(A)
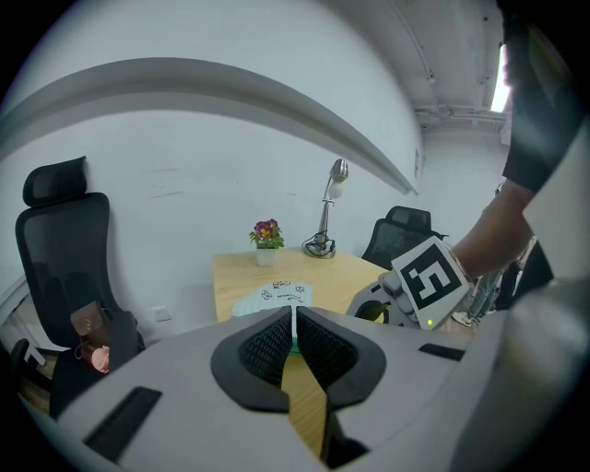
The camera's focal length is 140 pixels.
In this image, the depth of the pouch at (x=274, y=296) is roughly 9.4 inches.
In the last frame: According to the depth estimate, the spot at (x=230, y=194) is 24.3 inches from the camera.
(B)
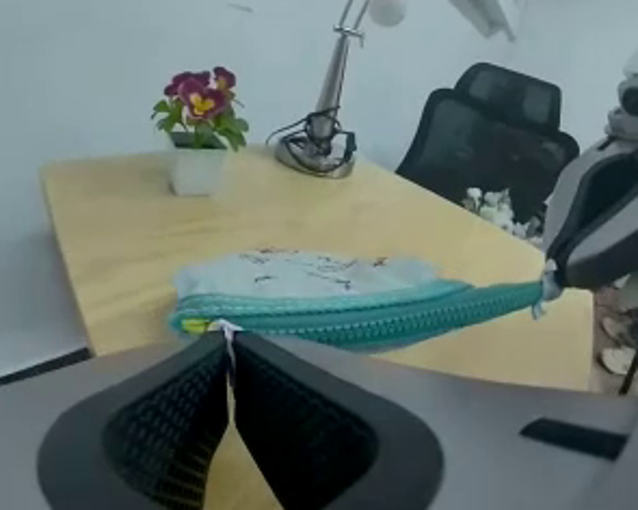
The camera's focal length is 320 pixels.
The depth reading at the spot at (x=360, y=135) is 49.4 inches.
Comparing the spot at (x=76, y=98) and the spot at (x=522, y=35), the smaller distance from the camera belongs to the spot at (x=76, y=98).
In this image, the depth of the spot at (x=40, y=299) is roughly 23.7 inches.
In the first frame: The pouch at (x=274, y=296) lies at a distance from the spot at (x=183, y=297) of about 27.4 inches.
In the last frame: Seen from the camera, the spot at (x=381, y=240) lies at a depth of 17.2 inches.
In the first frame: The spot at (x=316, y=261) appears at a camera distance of 22.5 inches.
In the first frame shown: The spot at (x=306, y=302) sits 9.6 inches from the camera.
